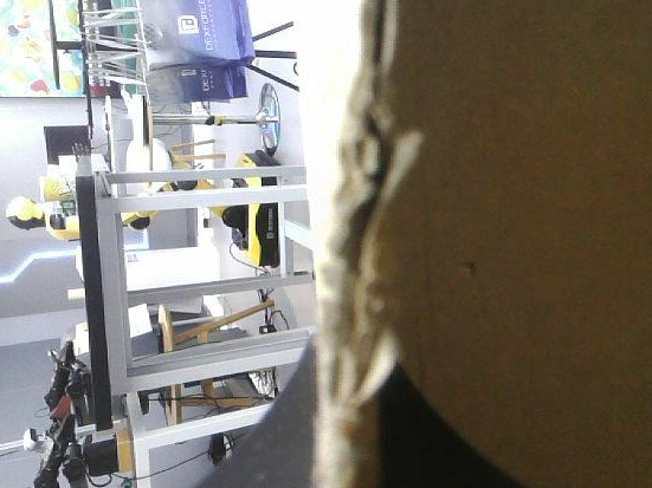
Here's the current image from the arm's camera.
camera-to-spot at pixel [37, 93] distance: 5.5 metres
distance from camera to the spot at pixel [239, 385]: 4.1 metres
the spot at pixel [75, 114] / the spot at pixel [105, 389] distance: 4.4 metres
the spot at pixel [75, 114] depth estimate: 5.6 metres
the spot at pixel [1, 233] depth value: 5.6 metres
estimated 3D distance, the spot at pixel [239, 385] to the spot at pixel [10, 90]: 3.6 metres
